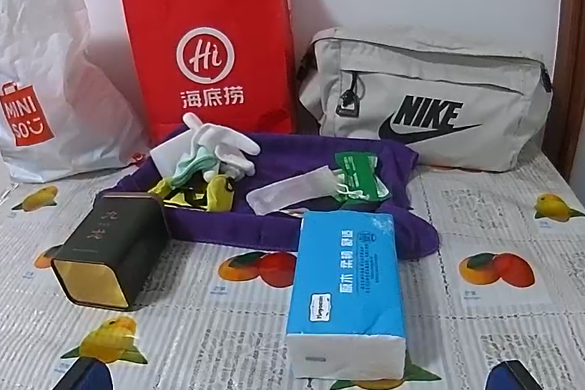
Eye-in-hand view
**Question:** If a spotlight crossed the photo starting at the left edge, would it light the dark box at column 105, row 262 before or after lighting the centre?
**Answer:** Before

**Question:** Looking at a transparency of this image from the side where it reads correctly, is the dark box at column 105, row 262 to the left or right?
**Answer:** Left

